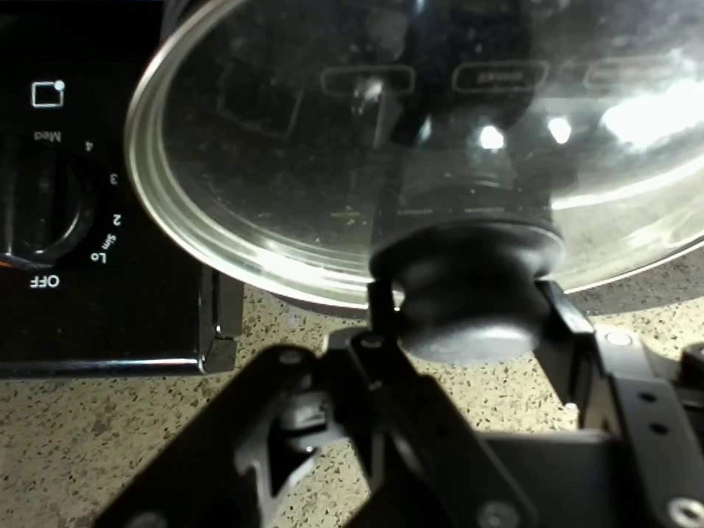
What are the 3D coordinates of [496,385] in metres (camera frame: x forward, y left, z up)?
(0.341, -0.092, -0.078)

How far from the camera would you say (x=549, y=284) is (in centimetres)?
15.7

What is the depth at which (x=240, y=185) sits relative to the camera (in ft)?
0.520

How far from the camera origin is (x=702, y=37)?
0.111 metres

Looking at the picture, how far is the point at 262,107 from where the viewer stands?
5.13 inches

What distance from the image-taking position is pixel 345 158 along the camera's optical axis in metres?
0.146

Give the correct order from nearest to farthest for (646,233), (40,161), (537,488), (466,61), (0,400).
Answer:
(537,488) < (466,61) < (646,233) < (40,161) < (0,400)

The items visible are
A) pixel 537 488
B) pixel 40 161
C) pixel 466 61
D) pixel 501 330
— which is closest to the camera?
pixel 537 488

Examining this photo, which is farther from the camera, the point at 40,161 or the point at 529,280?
the point at 40,161

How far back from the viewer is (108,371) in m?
0.235

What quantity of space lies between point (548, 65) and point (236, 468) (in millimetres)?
103

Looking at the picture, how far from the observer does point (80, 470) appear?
330 mm

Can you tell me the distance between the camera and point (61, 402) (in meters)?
0.342

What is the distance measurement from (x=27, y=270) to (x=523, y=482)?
230mm

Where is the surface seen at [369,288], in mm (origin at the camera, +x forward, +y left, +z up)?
(158, -5, -7)

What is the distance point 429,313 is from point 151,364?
14.0 centimetres

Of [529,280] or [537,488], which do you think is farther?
[529,280]

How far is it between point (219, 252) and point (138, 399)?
0.202 meters

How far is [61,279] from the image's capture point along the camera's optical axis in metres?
0.238

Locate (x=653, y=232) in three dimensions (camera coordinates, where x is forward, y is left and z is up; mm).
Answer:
(181, -103, 11)

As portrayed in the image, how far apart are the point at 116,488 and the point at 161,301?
159 mm

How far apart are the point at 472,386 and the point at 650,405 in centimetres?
25.5

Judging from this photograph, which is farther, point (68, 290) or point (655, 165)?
point (68, 290)
